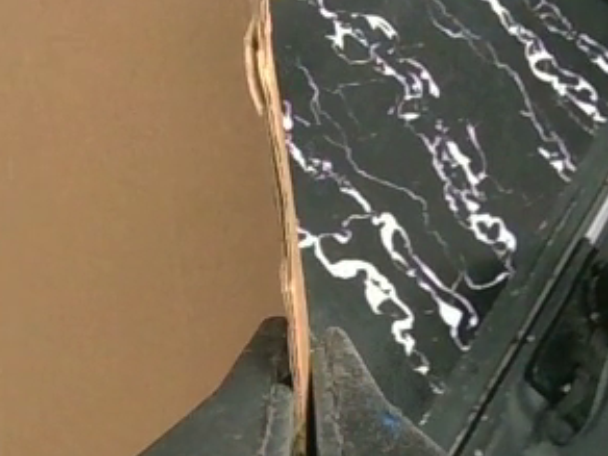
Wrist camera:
Measured from the camera, the spot at pixel x=467, y=76 is 68.6 cm away.
The spot at pixel x=109, y=90 lies at roughly 19.2 cm from the camera.
The depth of the spot at pixel x=450, y=84 is 67.7 cm.
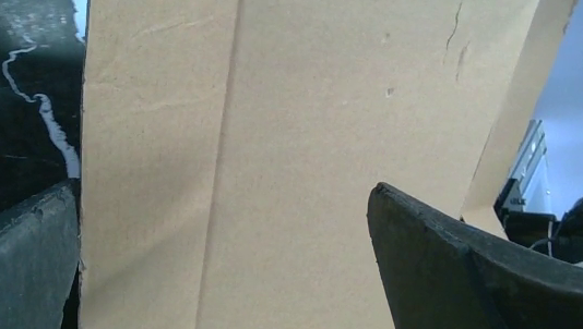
Measured from the camera, the spot at pixel x=145, y=156 is 16.3 cm away.
The spot at pixel x=372, y=15 lies at roughly 22.7 cm from the camera.
The depth of the spot at pixel x=426, y=189 is 34.6 cm.
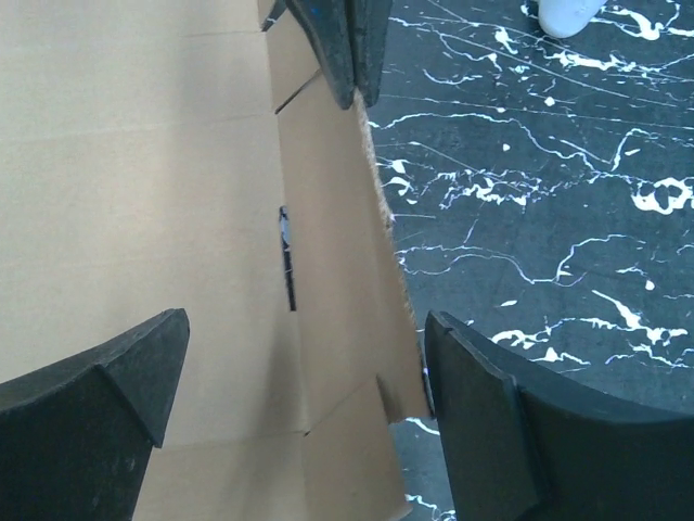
Measured from the camera, the spot at pixel x=12, y=344 is 24.9 cm away.
The spot at pixel x=405, y=216 lies at roughly 29.4 cm from the camera.
The depth of the spot at pixel x=217, y=150 is 28.2 cm.
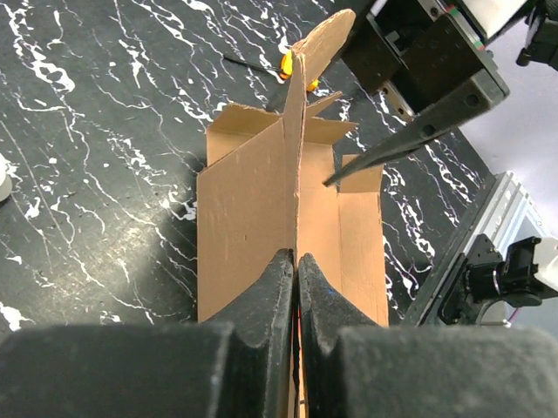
Measured from the camera, the spot at pixel x=132, y=105 is 44.9 cm away.
The spot at pixel x=426, y=204 lies at roughly 63.4 cm from the camera.
The depth of the spot at pixel x=179, y=178 is 45.1 cm.
